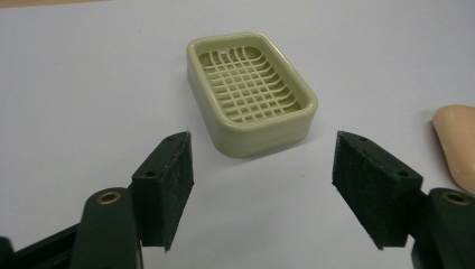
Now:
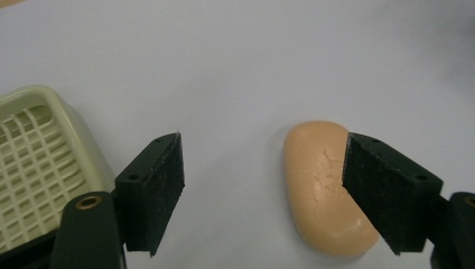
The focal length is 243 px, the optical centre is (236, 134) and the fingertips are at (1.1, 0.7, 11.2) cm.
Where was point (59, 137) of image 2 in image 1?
[263, 69]
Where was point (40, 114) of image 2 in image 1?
[249, 53]
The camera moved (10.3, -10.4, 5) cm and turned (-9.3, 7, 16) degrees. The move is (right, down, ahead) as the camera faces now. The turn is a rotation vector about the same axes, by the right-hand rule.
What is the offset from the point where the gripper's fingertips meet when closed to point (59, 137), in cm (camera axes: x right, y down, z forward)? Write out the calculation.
In image 1: (263, 69)
Lens distortion: small
Without the rotation = (263, 69) rotated by (9.3, -7, -16) degrees = (208, 24)
Shift in x = 208 - 59 = 149 px
Pixels from centre = 208 - 236 = -28 px
Depth = (focal length * move right - pixels from centre * move ahead) / shift = (243 * 10.3 - (-28) * 5) / 149 = (2502.9 - (-140)) / 149 = 2642.9 / 149 = 17.7 cm
Right of the camera = (x - centre x) * depth / focal length = (59 - 236) * 17.7 / 243 = -12.9 cm
Down from the camera = (y - centre y) * depth / focal length = (137 - 134) * 17.7 / 243 = 0.2 cm
From the fingertips = (right, down, depth) - fingertips = (-12.9, 0.2, 17.7) - (1.1, 0.7, 11.2) = (-14.0, -0.5, 6.5) cm
Would the fingertips close on that exact spot? no
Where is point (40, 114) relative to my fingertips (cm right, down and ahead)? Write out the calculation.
In image 1: (249, 53)
Lens distortion: small
Without the rotation = (249, 53) rotated by (9.3, -7, -16) degrees = (189, 10)
Shift in x = 189 - 40 = 149 px
Pixels from centre = 189 - 236 = -47 px
Depth = (focal length * move right - pixels from centre * move ahead) / shift = (243 * 10.3 - (-47) * 5) / 149 = (2502.9 - (-235)) / 149 = 2737.9 / 149 = 18.4 cm
Right of the camera ~ -15.0 cm
Down from the camera ~ -1.5 cm
From the fingertips = (right, down, depth) - fingertips = (-15.0, -1.5, 18.4) - (1.1, 0.7, 11.2) = (-16.1, -2.2, 7.2) cm
Would the fingertips close on that exact spot? no
